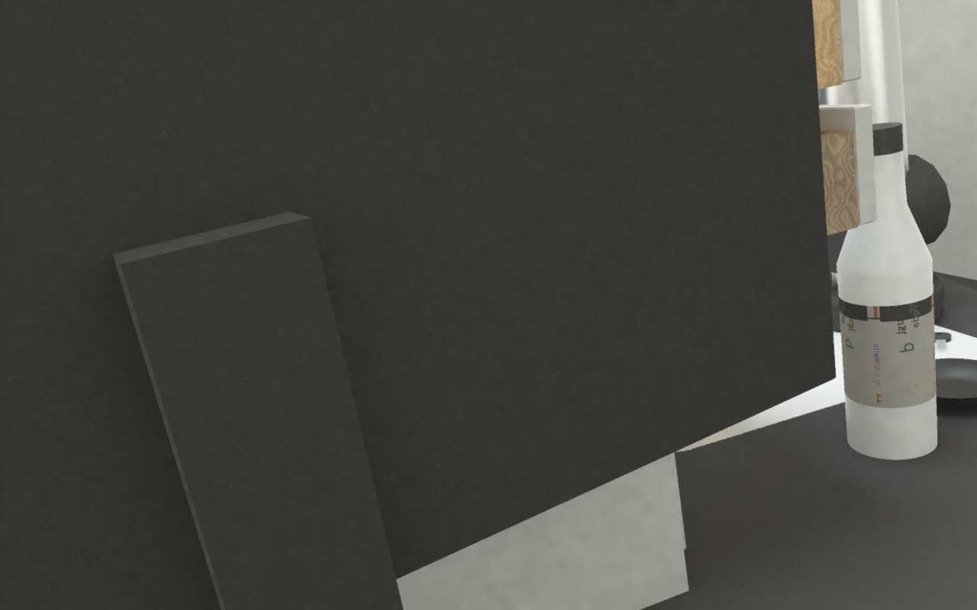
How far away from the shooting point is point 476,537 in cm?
33.3

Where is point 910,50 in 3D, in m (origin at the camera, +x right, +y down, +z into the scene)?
(1.708, -1.031, 3.396)

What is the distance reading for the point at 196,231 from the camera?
0.865 feet

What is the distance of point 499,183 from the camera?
312 mm

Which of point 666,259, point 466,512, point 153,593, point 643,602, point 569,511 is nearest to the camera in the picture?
point 153,593

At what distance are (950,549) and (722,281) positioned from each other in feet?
0.830

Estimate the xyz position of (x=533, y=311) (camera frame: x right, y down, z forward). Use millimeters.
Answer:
(18, 3, 329)

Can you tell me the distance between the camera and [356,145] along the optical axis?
0.932 ft

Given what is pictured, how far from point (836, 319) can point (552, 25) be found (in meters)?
0.621

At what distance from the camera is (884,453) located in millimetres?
595

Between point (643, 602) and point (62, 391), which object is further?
point (643, 602)

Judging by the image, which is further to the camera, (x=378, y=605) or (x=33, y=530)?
(x=378, y=605)

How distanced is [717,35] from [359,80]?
6.29 inches

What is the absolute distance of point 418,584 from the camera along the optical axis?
1.428 ft

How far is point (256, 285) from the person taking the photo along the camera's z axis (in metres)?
0.249

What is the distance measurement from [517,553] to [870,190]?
298 millimetres

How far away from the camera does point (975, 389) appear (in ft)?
2.181
